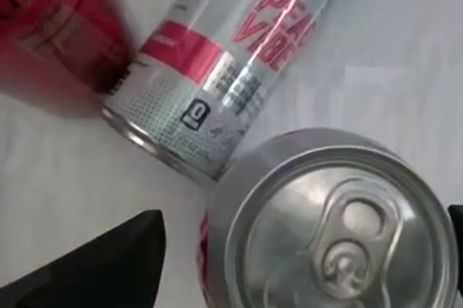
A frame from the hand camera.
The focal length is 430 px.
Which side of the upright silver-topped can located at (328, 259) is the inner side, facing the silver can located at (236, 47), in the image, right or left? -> left
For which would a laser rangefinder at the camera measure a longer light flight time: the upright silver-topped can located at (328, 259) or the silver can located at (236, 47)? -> the silver can
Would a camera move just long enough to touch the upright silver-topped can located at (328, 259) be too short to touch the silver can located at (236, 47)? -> yes
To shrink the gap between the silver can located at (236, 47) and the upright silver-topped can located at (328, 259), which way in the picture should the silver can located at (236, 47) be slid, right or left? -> right
